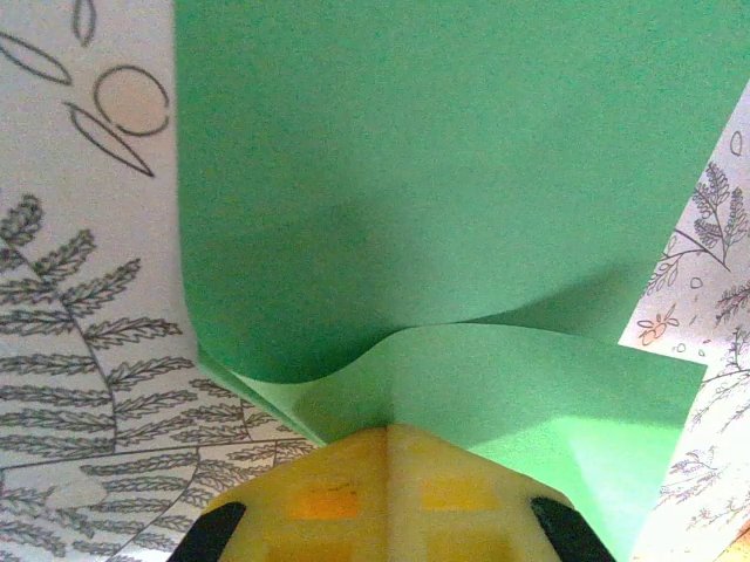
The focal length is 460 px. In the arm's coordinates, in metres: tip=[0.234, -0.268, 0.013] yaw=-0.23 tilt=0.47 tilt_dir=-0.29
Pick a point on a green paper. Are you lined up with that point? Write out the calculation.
Green paper: pixel (400, 164)
Where the gripper would land: (386, 446)
Error right in the image ≈ 0.002 m
Error up in the image ≈ 0.058 m
Image right, in the arm's axes = (cos(yaw), sin(yaw)) = (cos(-0.23), sin(-0.23)) = (0.974, -0.228)
Image up, in the arm's axes = (-sin(yaw), cos(yaw)) = (0.228, 0.974)
Move = error right × image right + error up × image up = 0.002 × (0.974, -0.228) + 0.058 × (0.228, 0.974) = (0.015, 0.056) m
New position = tip + move = (0.234, -0.268) + (0.015, 0.056) = (0.249, -0.212) m
Length of the move = √(0.015² + 0.056²) = 0.058 m
Lined up (within 0.02 m)? 0.058 ≥ 0.02, so no
